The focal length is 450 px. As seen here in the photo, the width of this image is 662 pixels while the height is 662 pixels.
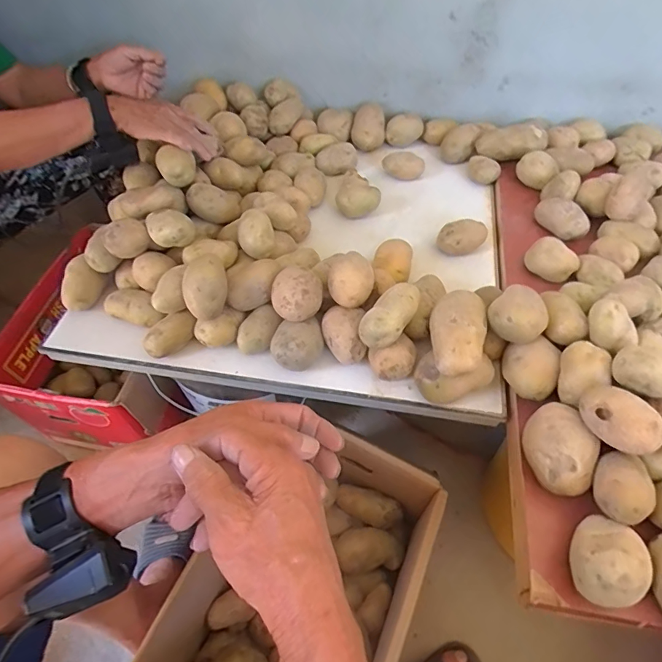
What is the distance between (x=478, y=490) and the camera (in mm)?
871

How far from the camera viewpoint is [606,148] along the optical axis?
75.4cm

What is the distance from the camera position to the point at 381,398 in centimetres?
54.0

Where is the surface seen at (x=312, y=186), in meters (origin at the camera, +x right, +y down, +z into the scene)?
(-0.029, -0.230, 0.713)

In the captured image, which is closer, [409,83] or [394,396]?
[394,396]

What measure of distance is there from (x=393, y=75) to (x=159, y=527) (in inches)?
35.47

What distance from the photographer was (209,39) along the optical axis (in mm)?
783

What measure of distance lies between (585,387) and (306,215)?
0.440 metres

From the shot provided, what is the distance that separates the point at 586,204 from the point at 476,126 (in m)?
0.235

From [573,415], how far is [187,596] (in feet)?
1.787

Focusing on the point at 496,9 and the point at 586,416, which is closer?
the point at 586,416

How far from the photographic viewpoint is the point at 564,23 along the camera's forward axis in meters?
0.686

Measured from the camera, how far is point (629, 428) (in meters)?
0.398

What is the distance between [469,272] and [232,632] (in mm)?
653

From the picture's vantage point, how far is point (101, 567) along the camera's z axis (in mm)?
302

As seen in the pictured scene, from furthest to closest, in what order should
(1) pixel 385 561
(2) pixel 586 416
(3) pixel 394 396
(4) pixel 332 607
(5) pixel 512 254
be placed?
(1) pixel 385 561
(5) pixel 512 254
(3) pixel 394 396
(2) pixel 586 416
(4) pixel 332 607

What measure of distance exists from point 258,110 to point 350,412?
617 millimetres

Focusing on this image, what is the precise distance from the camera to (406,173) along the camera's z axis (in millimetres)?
762

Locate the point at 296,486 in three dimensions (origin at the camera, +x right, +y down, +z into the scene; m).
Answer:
(-0.021, 0.096, 0.278)

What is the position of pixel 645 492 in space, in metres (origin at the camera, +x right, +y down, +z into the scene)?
(0.278, 0.142, 0.397)

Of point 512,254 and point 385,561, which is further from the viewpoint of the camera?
point 385,561

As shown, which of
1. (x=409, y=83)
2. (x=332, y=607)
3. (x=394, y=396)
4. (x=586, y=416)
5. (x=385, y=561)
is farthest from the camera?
(x=409, y=83)

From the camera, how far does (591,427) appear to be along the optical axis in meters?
0.425
